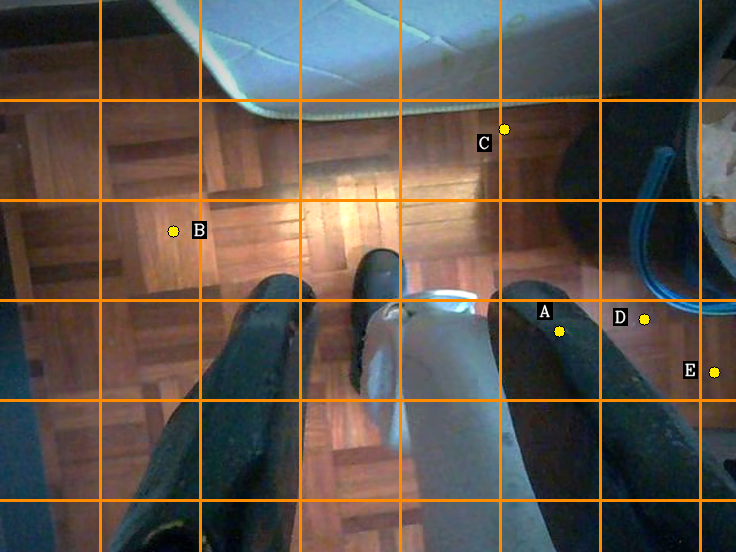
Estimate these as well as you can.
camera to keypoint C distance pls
24.8 inches
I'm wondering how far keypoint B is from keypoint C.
18.5 inches
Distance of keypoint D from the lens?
26.2 inches
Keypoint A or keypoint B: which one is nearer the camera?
keypoint A
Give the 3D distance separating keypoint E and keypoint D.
5.3 inches
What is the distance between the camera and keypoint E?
26.6 inches
